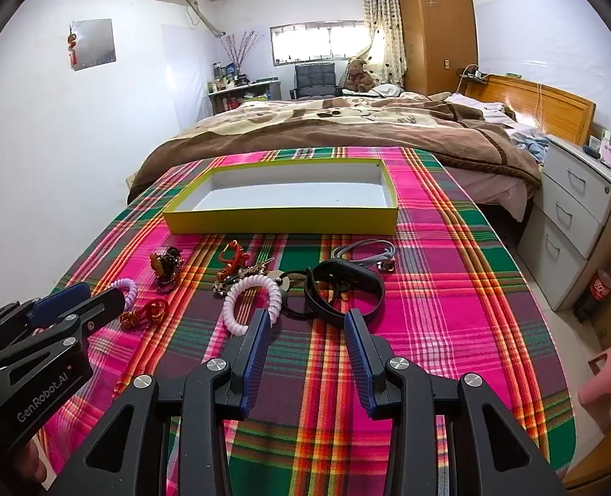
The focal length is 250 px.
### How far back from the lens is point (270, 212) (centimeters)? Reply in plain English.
Point (270, 212) sits 25.6 cm from the camera.

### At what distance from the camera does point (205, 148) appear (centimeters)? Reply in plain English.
Relative to the camera, point (205, 148) sits at a depth of 84.2 cm.

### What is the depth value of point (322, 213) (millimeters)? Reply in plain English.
Point (322, 213) is at a depth of 250 mm.

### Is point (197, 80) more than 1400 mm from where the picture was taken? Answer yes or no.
Yes

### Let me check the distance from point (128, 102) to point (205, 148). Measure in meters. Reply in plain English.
The real-world distance between point (128, 102) and point (205, 148) is approximately 1.209 m.

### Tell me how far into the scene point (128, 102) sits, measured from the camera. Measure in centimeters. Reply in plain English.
The depth of point (128, 102) is 125.6 cm.

